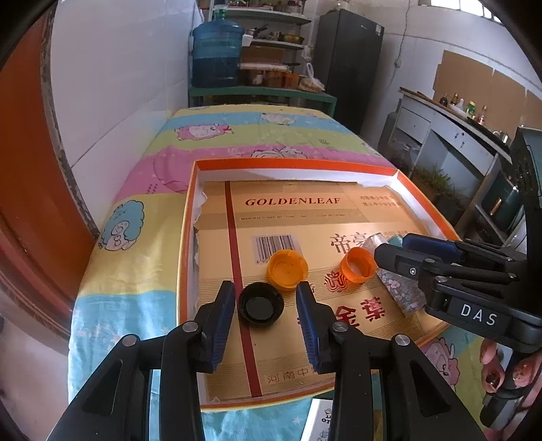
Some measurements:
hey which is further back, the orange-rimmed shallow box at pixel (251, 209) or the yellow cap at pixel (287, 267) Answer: The orange-rimmed shallow box.
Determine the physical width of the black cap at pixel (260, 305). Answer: 3.0 cm.
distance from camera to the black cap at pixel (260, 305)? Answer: 13.5 cm.
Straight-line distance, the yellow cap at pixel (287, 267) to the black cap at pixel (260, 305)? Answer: 3.6 cm.
